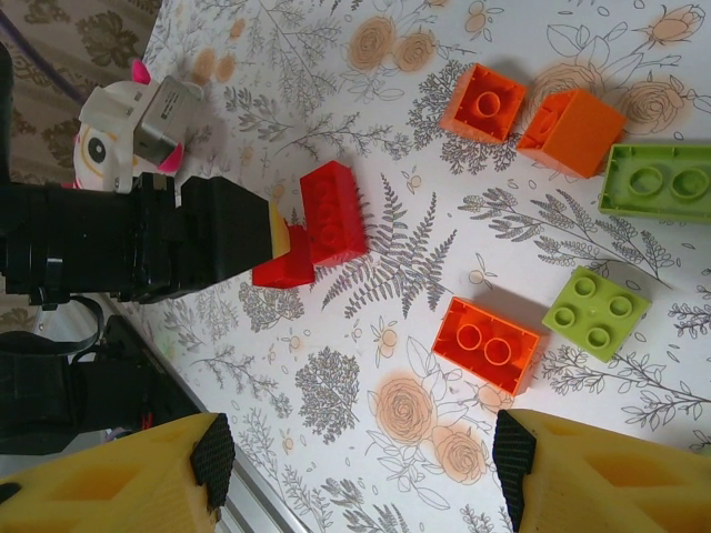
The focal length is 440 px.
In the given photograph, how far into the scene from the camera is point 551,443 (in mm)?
73

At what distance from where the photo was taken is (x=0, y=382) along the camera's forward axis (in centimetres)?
31.0

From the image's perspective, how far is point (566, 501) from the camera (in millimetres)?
65

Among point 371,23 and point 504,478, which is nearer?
point 504,478

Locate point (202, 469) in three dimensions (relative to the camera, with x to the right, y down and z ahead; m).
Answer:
(-0.028, 0.036, 0.077)

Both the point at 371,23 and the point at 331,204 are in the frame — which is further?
the point at 371,23

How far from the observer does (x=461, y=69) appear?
0.869 ft

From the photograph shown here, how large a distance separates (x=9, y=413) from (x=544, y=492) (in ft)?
1.209

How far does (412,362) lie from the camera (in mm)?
260

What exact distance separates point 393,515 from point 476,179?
8.03 inches

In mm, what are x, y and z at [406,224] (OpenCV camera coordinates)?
(30, -26, 275)

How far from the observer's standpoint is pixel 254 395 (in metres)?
0.337

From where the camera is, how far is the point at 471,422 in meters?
0.235

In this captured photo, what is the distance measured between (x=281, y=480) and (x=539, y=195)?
0.257 meters

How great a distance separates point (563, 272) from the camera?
21.7 centimetres

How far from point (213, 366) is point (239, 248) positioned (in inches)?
6.69

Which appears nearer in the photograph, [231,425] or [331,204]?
[331,204]

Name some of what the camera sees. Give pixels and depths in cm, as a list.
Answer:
- orange lego (489, 344): 21.4 cm
